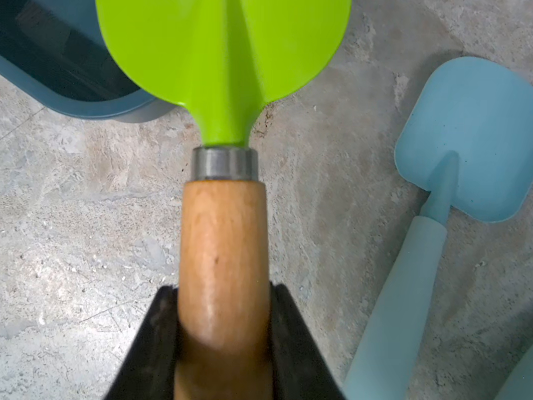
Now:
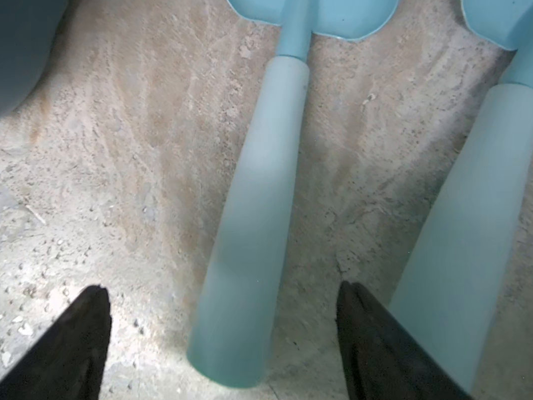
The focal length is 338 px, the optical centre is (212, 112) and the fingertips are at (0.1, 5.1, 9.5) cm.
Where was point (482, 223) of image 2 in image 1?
out of view
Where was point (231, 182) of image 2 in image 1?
[376, 294]
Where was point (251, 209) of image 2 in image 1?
[394, 324]
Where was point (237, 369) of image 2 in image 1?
out of view
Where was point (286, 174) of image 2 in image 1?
[423, 306]
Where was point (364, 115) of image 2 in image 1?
[475, 275]
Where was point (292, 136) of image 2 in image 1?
[431, 279]
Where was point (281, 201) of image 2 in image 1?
[417, 325]
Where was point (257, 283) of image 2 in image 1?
[391, 381]
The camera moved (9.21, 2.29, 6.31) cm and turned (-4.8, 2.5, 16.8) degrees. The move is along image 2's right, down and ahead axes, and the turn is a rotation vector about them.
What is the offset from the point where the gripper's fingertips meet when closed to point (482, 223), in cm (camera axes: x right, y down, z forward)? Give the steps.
In image 1: out of view, so can't triangulate
Depth by eye ≈ 10.6 cm
Right of the camera ≈ 8.4 cm
Down from the camera ≈ 3.3 cm
From the fingertips = (right, down, depth) - fingertips = (8.4, 3.3, 10.6) - (0.1, 5.1, 9.5) = (8.3, -1.8, 1.1) cm
Between the fingers? no
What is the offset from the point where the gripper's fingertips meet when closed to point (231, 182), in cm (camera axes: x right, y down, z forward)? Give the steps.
In image 1: (376, 294)
Lens distortion: small
Without the rotation = (376, 294) rotated by (4.8, -2.5, -16.8) degrees = (392, 207)
Shift in x = 392 - 231 = 161 px
Pixels from centre = 392 - 212 = 180 px
Depth = (focal length · move right - pixels from centre · move ahead) / shift = (338 · 9.21 - 180 · 6.31) / 161 = (3112.98 - 1135.8) / 161 = 1977.18 / 161 = 12.3 cm
Right of the camera = (x - centre x) · depth / focal length = (231 - 212) · 12.3 / 338 = 0.7 cm
Down from the camera = (y - centre y) · depth / focal length = (182 - 112) · 12.3 / 338 = 2.5 cm
From the fingertips = (right, down, depth) - fingertips = (0.7, 2.5, 12.3) - (0.1, 5.1, 9.5) = (0.6, -2.6, 2.8) cm
Between the fingers? no
